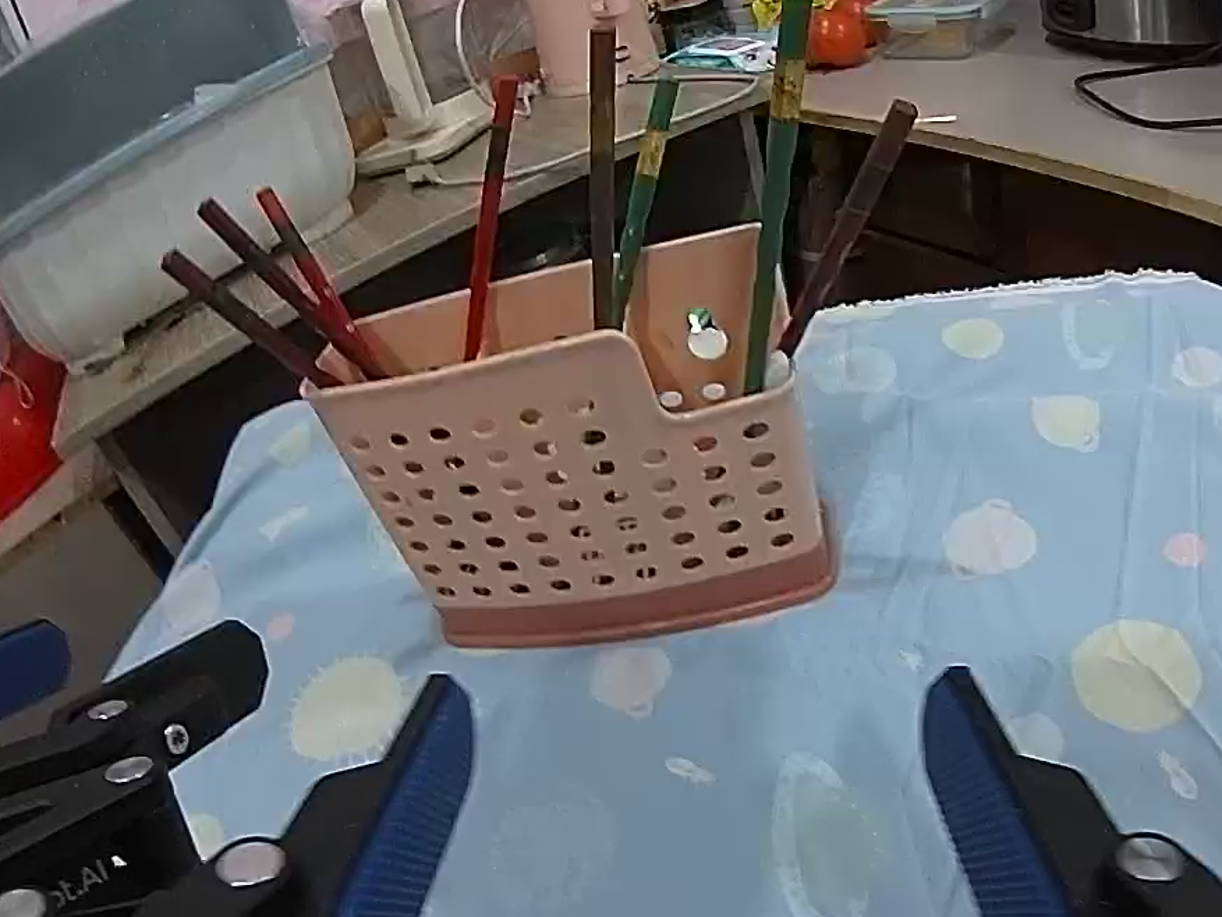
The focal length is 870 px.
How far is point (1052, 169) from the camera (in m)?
0.635
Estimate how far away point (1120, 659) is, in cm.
29.7
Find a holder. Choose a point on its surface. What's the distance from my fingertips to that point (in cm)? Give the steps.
Where the fingertips would meet: at (706, 714), depth: about 12.9 cm
Holder: at (534, 478), depth: about 32.6 cm
Forward = object depth - fingertip depth = 32.6 - 12.9 = 19.7 cm
Right of the fingertips: about -6.4 cm
Down from the fingertips: about -3.6 cm
Straight-line distance = sqrt(forward^2 + right^2 + down^2) = sqrt(19.7^2 + (-6.4)^2 + (-3.6)^2) = 21.0 cm
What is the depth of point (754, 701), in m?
0.333
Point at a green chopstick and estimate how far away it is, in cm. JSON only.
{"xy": [789, 75], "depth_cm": 22.8}
